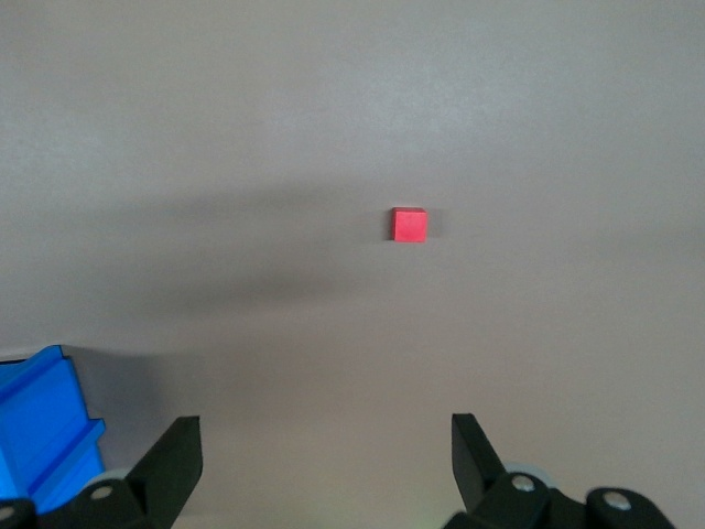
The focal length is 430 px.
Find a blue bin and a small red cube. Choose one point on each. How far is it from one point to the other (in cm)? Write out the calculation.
Blue bin: pixel (50, 454), depth ≈ 50.0 cm
Small red cube: pixel (410, 220), depth ≈ 48.7 cm
Difference across the image ≈ 50.5 cm
Depth difference = 50.0 - 48.7 = 1.3 cm
Straight-line distance = √(difference across the image² + depth difference²) = √(50.5² + 1.3²) = 50.5 cm
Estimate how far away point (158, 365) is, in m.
0.566
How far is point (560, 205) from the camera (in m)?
0.514
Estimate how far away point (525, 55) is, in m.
0.468
